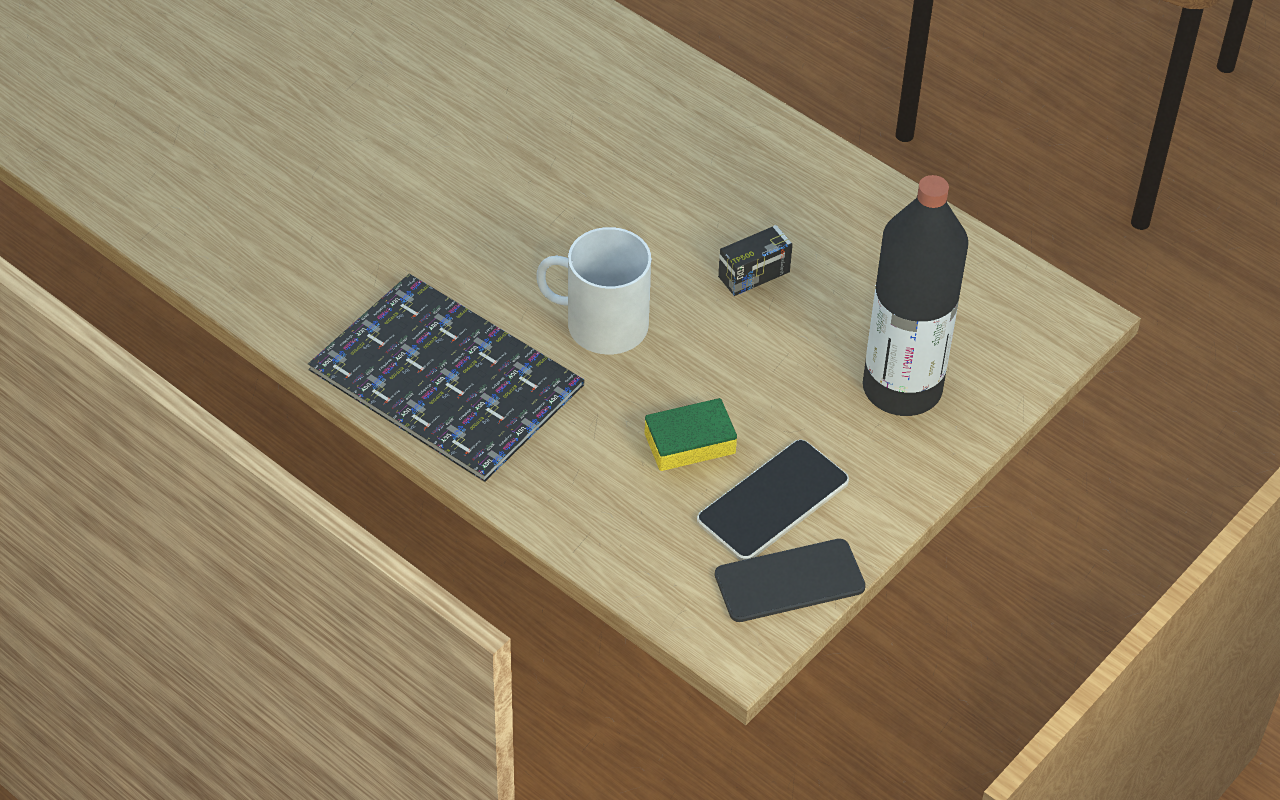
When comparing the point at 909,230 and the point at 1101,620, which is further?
the point at 1101,620

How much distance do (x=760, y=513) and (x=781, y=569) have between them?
7.4 centimetres

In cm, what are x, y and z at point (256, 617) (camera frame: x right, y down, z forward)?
(-33.7, 19.1, 232.1)

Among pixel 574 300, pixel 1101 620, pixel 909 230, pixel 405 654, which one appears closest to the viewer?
pixel 405 654

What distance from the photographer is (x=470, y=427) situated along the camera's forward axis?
281.4cm

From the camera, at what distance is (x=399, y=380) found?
112.33 inches

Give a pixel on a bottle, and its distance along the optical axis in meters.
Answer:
(915, 303), 2.711 meters

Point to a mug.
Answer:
(604, 289)

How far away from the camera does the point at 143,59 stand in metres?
3.178

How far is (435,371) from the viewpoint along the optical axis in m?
2.862

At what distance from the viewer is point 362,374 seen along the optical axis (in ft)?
9.374

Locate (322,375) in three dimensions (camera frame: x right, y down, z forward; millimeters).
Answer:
(-345, -27, 2864)

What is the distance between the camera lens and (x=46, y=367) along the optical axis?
230.5 centimetres

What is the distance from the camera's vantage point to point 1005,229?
3.881 meters

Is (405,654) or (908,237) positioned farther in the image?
(908,237)

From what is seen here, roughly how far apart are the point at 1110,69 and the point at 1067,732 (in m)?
1.908

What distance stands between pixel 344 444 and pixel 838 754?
2.662 feet

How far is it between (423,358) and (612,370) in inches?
8.13

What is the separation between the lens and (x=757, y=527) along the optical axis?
8.993ft
